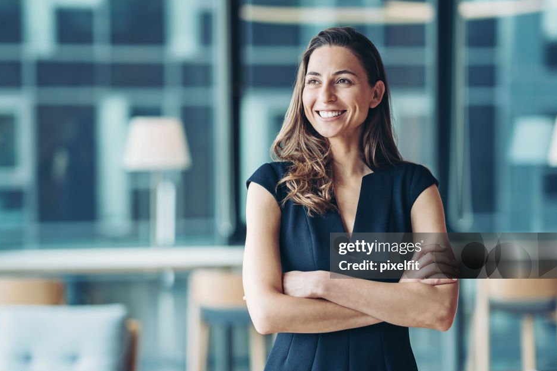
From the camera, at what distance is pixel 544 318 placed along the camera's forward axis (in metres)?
9.21

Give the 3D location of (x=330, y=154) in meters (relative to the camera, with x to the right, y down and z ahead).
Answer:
(0.12, -0.07, 2.83)

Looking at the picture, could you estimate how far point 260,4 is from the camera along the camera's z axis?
9.80 metres

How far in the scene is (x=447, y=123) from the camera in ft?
31.5

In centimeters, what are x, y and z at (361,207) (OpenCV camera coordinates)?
(18, 5, 269)

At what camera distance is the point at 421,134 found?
10.1 metres

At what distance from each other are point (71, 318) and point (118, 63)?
5.68 meters

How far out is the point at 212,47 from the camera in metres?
9.69

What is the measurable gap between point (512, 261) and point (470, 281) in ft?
18.3

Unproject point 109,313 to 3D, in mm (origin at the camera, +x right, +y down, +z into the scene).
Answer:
(-688, 523, 4956)

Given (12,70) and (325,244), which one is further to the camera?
(12,70)

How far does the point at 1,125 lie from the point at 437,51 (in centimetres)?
342

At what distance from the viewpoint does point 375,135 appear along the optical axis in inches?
111

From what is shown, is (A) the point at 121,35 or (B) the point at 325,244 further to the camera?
(A) the point at 121,35

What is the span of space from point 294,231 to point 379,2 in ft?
25.2

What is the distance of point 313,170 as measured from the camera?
2.72 m

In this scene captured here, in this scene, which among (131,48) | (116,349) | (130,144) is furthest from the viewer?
(131,48)

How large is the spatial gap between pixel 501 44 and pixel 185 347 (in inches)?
156

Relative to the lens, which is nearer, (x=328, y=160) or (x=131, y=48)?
(x=328, y=160)

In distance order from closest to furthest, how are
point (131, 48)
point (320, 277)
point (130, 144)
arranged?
1. point (320, 277)
2. point (130, 144)
3. point (131, 48)

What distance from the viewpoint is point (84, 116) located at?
10.3 m

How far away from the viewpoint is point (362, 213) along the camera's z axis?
2675 mm

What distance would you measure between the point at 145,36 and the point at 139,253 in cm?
287
